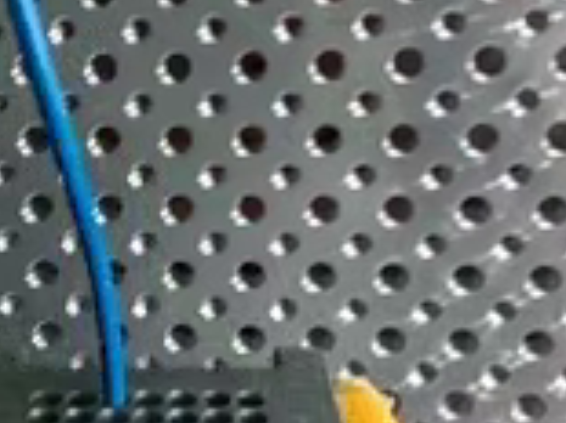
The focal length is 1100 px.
Question: Is it more than 55 cm from the camera to the spot at (465, 82)?
Answer: No

Question: what is distance of the spot at (144, 319) to the camera
A rough figure will do.
Answer: I'd estimate 32 cm.

Question: Please tell me the depth of the spot at (429, 129) as seen from the camera. A rough figure will do.
Answer: Approximately 30 cm.

Question: Could you estimate how far the spot at (52, 169) is from the camera? A rough figure will do.
Answer: 30 cm, roughly.

